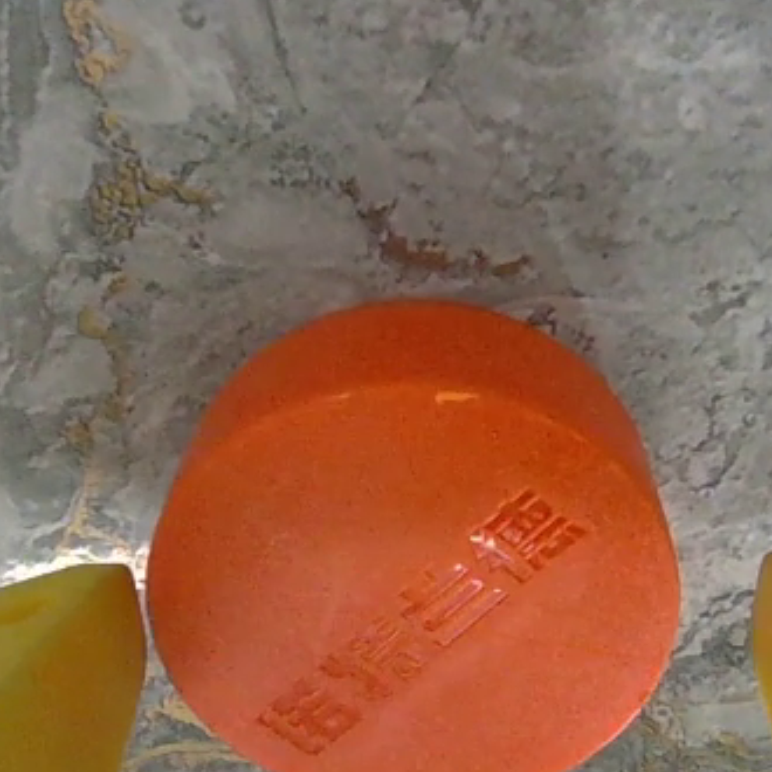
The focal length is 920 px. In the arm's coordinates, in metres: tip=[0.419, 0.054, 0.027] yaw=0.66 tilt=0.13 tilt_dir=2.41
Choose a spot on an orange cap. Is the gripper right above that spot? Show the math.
Orange cap: pixel (412, 548)
Going straight down, the gripper lands at: (448, 601)
Offset right in the image: about -0.002 m
Offset up in the image: about 0.012 m
Image right, in the arm's axes = (cos(yaw), sin(yaw)) = (cos(0.66), sin(0.66)) = (0.790, 0.613)
Image up, in the arm's axes = (-sin(yaw), cos(yaw)) = (-0.613, 0.790)
Move = offset right * image right + offset up * image up = -0.002 * (0.790, 0.613) + 0.012 * (-0.613, 0.790) = (-0.009, 0.008) m
Goal = tip + move = (0.419, 0.054) + (-0.009, 0.008) = (0.410, 0.062) m
Distance to move = sqrt((-0.009)^2 + 0.008^2) = 0.012 m
Lined up (within 0.02 m)? 0.012 < 0.02, so yes
